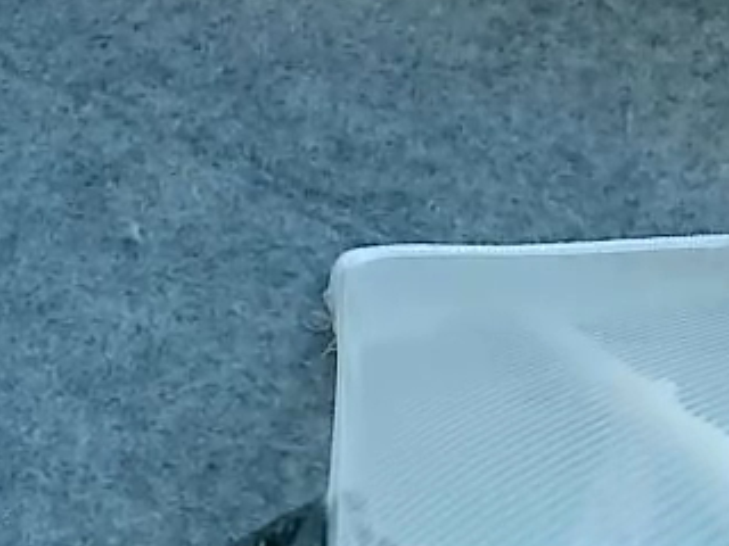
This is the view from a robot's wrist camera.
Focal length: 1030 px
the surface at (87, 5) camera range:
28.9 cm
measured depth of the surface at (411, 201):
27.5 cm
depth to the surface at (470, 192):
27.6 cm
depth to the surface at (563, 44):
28.8 cm
